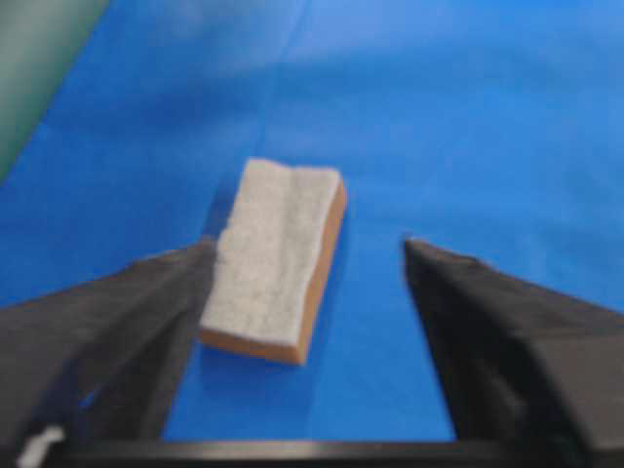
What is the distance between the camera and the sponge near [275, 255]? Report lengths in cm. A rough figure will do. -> 28 centimetres.
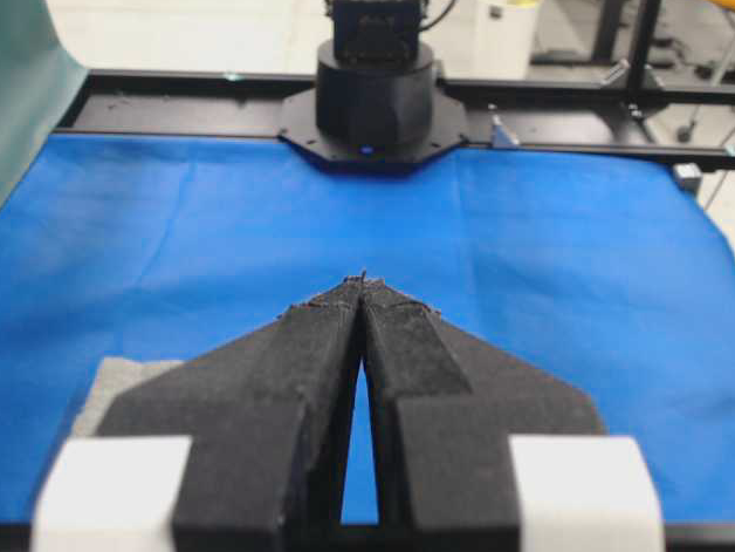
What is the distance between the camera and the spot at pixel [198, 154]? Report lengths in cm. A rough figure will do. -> 78 centimetres.
